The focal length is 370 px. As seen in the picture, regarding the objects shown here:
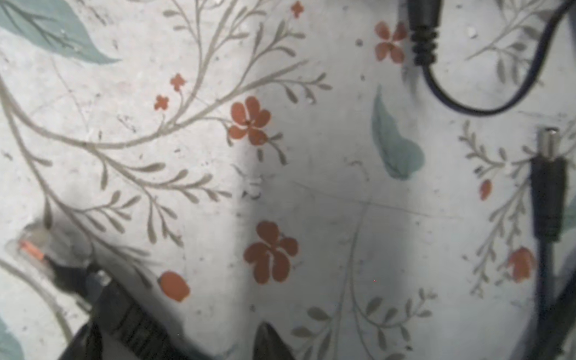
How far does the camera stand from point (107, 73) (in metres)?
0.082

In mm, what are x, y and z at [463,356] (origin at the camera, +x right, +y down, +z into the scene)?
(55, 54, 154)

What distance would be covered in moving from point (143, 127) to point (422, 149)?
88mm

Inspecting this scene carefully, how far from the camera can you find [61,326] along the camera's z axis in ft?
0.285

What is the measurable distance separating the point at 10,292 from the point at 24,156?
0.032 metres

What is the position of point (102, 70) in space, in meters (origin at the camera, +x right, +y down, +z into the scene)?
(-0.045, -0.025, 0.081)

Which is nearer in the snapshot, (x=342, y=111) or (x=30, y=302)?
(x=30, y=302)

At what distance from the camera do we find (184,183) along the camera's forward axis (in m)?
0.097

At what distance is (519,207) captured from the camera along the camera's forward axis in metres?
0.155

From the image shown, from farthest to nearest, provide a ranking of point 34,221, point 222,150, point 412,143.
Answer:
point 412,143 → point 222,150 → point 34,221

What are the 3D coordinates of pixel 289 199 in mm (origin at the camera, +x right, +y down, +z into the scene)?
(-1, 5, 112)

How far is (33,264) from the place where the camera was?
0.080 metres

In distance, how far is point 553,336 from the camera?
156 mm

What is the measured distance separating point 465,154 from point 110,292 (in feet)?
0.383

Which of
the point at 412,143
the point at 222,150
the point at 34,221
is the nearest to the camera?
the point at 34,221

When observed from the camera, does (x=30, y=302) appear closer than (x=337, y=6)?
Yes

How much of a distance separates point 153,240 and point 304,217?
0.147 feet

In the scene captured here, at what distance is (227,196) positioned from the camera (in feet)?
0.339

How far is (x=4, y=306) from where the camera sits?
0.079 meters

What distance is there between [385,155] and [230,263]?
0.057m

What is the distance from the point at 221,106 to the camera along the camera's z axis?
9.8cm

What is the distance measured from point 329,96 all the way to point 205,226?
0.165 feet
